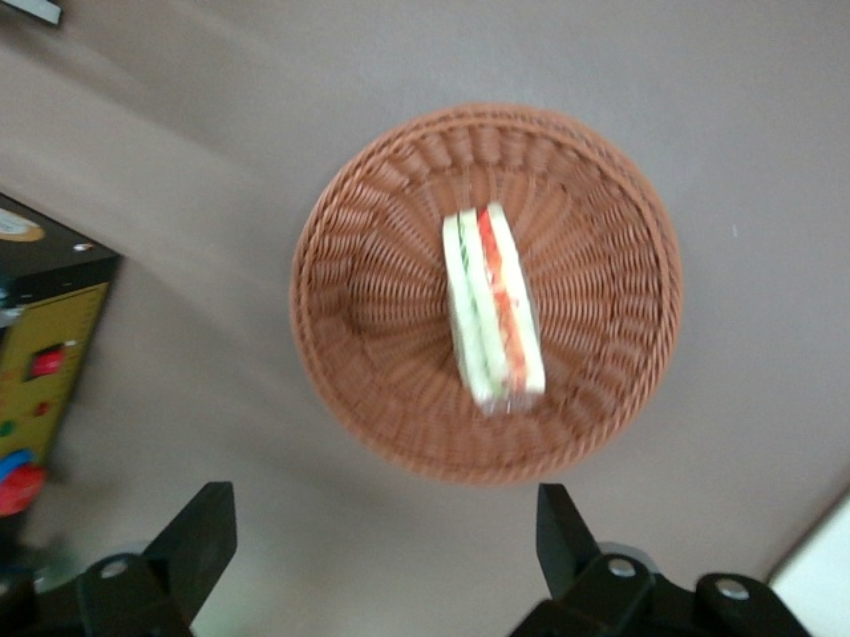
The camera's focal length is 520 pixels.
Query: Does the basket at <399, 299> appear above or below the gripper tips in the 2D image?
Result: above
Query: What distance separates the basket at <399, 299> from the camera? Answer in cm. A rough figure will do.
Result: ~42 cm
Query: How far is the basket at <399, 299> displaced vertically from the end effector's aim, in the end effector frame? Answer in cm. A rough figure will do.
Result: up by 3 cm
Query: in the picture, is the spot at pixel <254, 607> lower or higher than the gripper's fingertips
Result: lower
